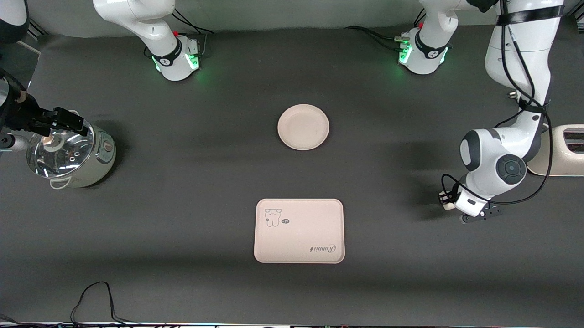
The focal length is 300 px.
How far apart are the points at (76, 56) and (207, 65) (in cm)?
61.3
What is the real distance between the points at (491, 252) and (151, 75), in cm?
145.9
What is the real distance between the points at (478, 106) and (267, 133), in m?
0.83
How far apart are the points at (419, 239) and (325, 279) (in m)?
0.34
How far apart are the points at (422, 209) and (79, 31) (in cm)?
165.3
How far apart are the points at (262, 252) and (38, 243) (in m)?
0.80
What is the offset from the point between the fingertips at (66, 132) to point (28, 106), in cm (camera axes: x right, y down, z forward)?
2.8, -3.5, -13.1
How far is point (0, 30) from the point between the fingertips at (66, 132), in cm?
29.9
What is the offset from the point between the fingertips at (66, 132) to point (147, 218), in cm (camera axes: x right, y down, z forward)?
0.1, 26.8, 38.0
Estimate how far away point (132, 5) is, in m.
0.93
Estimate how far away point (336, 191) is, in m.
1.07
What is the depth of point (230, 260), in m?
1.00
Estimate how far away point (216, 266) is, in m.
1.00
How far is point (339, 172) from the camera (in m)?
1.09
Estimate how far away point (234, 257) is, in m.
1.01
